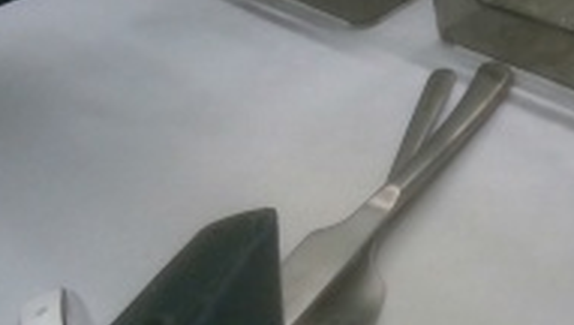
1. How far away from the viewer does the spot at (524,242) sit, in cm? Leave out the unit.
23.0
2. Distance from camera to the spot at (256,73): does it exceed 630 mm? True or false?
false
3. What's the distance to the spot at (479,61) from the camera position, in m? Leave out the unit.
0.327
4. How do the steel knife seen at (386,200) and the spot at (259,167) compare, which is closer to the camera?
steel knife seen at (386,200)
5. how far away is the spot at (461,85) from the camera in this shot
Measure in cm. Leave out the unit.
31.7
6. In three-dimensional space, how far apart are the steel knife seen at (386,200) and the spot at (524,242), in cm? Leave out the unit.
5.6
